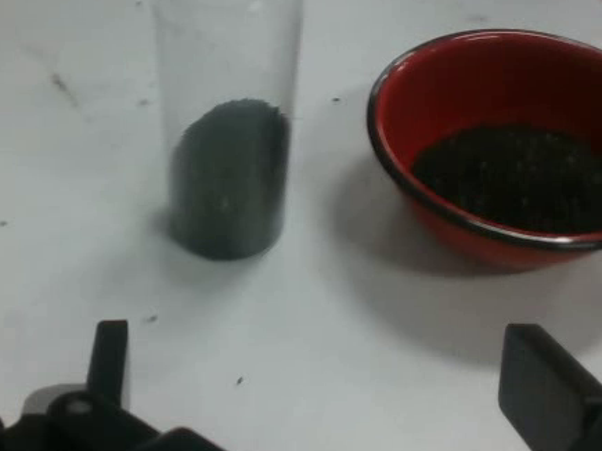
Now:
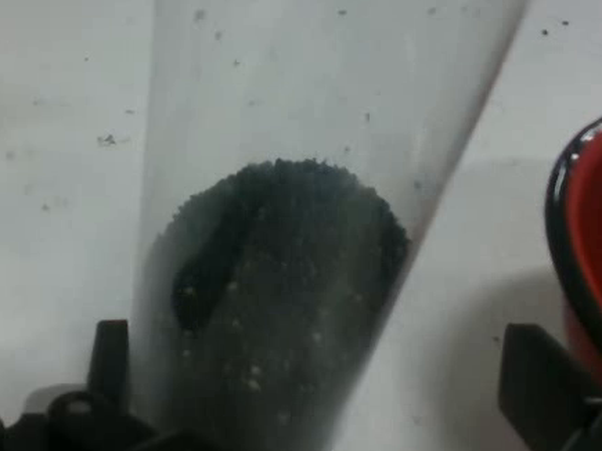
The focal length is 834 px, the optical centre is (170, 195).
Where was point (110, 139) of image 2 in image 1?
[143, 102]
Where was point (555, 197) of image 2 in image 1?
[370, 109]
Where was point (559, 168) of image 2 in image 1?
[374, 92]
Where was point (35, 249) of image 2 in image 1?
[110, 169]
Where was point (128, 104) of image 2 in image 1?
[151, 81]
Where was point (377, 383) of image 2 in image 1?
[298, 213]
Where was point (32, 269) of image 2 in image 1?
[111, 179]
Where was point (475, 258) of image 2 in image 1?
[356, 144]
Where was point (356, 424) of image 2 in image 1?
[287, 233]
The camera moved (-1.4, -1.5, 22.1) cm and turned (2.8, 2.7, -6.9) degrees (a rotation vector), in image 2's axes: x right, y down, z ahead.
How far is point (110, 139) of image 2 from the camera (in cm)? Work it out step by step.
In image 1: (143, 102)
Lens distortion: small
Corrected for the turn = (143, 102) rotated by (-2.8, -2.7, 6.9) degrees = (113, 138)
Shift in x = 113 - 110 = 3 px, too small to triangulate
Depth by eye ≈ 31.3 cm
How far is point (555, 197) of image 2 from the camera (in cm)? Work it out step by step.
In image 1: (370, 109)
Lens distortion: small
Corrected for the turn = (370, 109) rotated by (-2.8, -2.7, 6.9) degrees = (335, 173)
Shift in x = 335 - 555 = -220 px
Pixels from centre = 335 - 170 = 165 px
Depth = (focal length * move right - pixels from centre * move ahead) / shift = (834 * (-1.4) - 165 * 22.1) / (-220) = (-1167.6 - 3646.5) / (-220) = -4814.1 / (-220) = 21.9 cm
